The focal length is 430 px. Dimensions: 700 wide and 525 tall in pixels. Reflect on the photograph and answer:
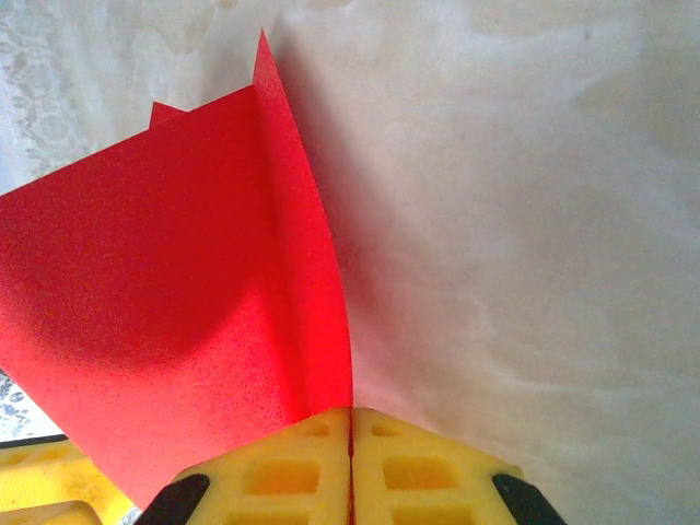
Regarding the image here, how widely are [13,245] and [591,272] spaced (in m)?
0.11

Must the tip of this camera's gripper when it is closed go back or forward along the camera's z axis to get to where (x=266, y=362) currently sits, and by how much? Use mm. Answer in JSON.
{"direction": "forward", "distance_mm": 22}

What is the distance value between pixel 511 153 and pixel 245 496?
6.4 centimetres

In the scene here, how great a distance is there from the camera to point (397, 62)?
7.8 cm

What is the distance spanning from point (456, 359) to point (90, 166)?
0.09 metres

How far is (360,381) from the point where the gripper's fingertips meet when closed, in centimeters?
1.5

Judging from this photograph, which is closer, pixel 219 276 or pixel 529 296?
pixel 529 296

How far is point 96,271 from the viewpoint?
97mm

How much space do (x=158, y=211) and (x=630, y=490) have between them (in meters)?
0.10

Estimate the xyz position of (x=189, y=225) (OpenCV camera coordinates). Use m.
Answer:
(-0.038, -0.010, 0.102)

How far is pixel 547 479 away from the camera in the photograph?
75 mm

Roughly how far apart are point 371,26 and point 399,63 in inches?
0.40

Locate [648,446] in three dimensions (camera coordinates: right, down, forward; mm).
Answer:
(44, 26, 62)

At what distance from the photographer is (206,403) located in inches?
4.55

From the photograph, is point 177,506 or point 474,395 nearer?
point 177,506

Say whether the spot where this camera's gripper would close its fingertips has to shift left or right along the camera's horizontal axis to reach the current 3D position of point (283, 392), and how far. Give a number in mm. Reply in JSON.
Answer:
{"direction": "left", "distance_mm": 19}

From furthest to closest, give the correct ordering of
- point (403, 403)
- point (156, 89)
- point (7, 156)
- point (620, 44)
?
point (7, 156) → point (156, 89) → point (403, 403) → point (620, 44)

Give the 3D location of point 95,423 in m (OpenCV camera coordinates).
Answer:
(-0.069, 0.042, 0.115)

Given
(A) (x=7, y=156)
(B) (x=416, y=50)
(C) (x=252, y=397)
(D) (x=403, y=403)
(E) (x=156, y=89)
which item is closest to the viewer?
(B) (x=416, y=50)

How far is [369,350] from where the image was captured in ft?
0.33

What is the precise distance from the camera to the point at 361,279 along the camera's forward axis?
3.84 inches

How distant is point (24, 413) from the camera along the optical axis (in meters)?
0.54

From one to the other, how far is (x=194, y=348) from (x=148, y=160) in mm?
47

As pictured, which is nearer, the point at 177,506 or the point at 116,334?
the point at 177,506

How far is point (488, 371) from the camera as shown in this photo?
79 mm

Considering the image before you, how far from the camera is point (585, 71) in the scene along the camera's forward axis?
57mm

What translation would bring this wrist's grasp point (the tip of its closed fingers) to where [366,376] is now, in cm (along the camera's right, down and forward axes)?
(0.3, -0.9, 1.0)
